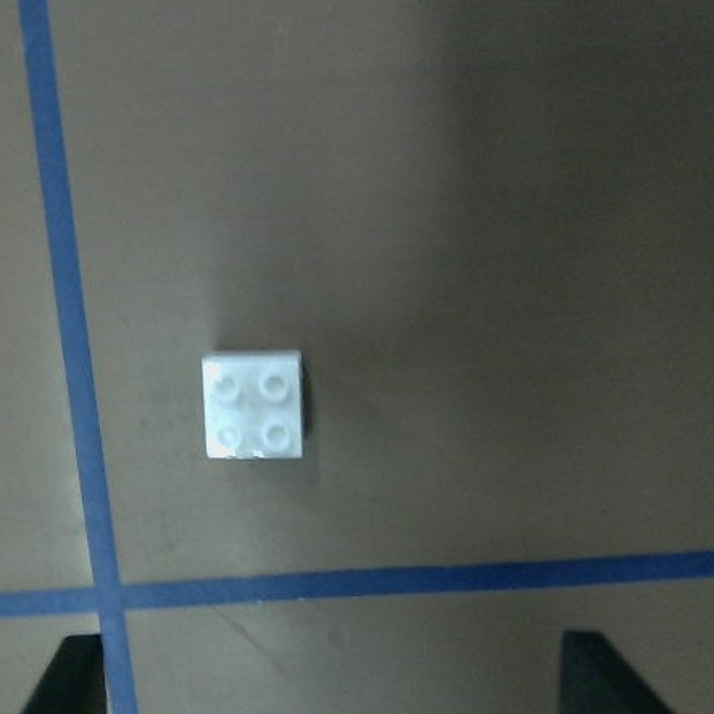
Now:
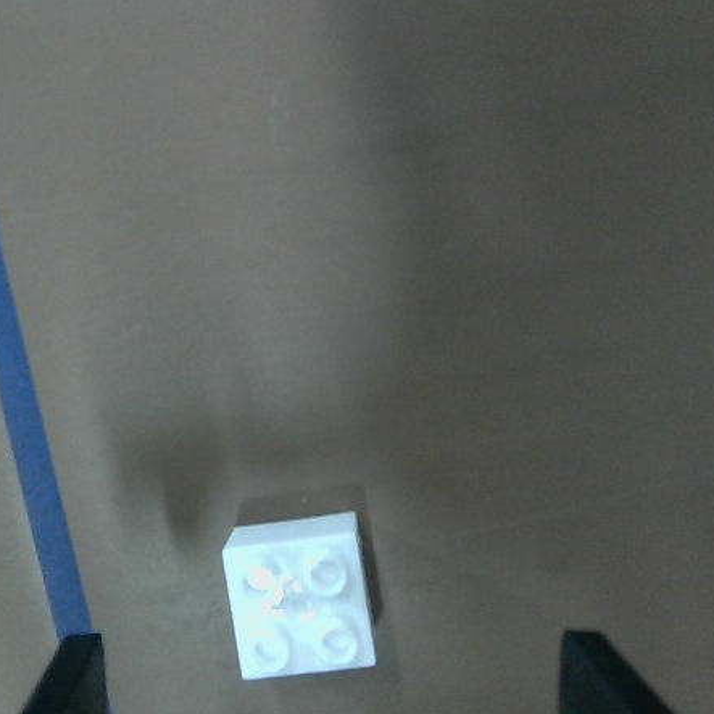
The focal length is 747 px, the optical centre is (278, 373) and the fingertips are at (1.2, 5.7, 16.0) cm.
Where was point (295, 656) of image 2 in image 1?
[246, 442]
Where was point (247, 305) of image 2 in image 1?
[241, 184]
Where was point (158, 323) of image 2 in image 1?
[173, 188]
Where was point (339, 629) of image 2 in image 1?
[278, 426]
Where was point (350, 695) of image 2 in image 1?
[282, 488]
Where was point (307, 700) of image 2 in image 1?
[250, 485]
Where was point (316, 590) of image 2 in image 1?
[266, 396]
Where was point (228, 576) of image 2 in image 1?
[204, 380]
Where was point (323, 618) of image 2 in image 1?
[268, 417]
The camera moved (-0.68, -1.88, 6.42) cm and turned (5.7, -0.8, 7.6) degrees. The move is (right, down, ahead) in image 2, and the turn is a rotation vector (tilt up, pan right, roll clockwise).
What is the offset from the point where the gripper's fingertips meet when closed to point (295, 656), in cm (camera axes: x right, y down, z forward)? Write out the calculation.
Match in image 1: (246, 442)
Lens distortion: small
Corrected for the turn = (246, 442) rotated by (-5.7, 0.8, -7.6) degrees = (271, 521)
Parallax in y = 521 − 656 = -135 px
Pixels from centre = 521 − 373 = 148 px
Depth = (focal length × move down − pixels from centre × move ahead) / parallax = (747 × (-1.88) − 148 × 6.42) / (-135) = (-1404.36 − 950.16) / (-135) = -2354.52 / (-135) = 17.4 cm
Right of the camera = (x − centre x) × depth / focal length = (295 − 278) × 17.4 / 747 = 0.4 cm
Down from the camera = (y − centre y) × depth / focal length = (656 − 373) × 17.4 / 747 = 6.6 cm
From the fingertips = (right, down, depth) − fingertips = (0.4, 6.6, 17.4) − (1.2, 5.7, 16.0) = (-0.8, 0.9, 1.4) cm
Is that point where the fingertips would close? maybe
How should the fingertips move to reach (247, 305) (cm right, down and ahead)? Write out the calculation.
Match in image 1: (241, 184)
Lens distortion: small
Corrected for the turn = (241, 184) rotated by (-5.7, 0.8, -7.6) degrees = (233, 267)
Parallax in y = 267 − 305 = -38 px
Pixels from centre = 267 − 373 = -106 px
Depth = (focal length × move down − pixels from centre × move ahead) / parallax = (747 × (-1.88) − (-106) × 6.42) / (-38) = (-1404.36 − (-680.52)) / (-38) = -723.84 / (-38) = 19.0 cm
Right of the camera = (x − centre x) × depth / focal length = (247 − 278) × 19.0 / 747 = -0.8 cm
Down from the camera = (y − centre y) × depth / focal length = (305 − 373) × 19.0 / 747 = -1.7 cm
From the fingertips = (right, down, depth) − fingertips = (-0.8, -1.7, 19.0) − (1.2, 5.7, 16.0) = (-2.0, -7.4, 3.0) cm
Is that point where the fingertips would close? no
